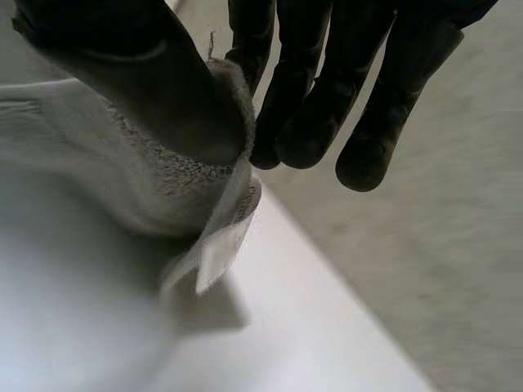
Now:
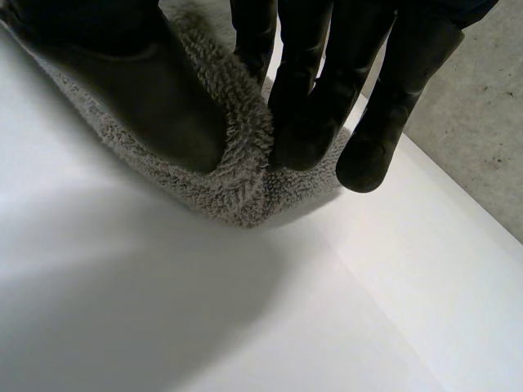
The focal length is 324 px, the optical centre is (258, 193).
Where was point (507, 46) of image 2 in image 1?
[341, 133]
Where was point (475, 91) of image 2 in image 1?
[322, 167]
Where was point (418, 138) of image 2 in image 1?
[283, 203]
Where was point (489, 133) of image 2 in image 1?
[333, 203]
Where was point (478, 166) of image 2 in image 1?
[327, 230]
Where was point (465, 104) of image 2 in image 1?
[315, 177]
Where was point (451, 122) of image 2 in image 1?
[306, 191]
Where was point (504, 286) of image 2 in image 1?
[305, 346]
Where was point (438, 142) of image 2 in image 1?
[297, 207]
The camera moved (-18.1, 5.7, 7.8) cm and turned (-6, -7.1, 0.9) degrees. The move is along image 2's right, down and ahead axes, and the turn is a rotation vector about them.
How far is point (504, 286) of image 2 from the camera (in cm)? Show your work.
Same point in image 1: (305, 346)
Lens distortion: small
Corrected for the turn = (305, 346) rotated by (6, 7.1, -0.9) degrees = (346, 309)
Parallax in x = 346 - 504 = -158 px
Pixels from centre = 346 - 258 = 88 px
Depth = (focal length * move right - pixels from centre * move ahead) / parallax = (324 * (-18.1) - 88 * 7.8) / (-158) = (-5864.4 - 686.4) / (-158) = -6550.8 / (-158) = 41.5 cm
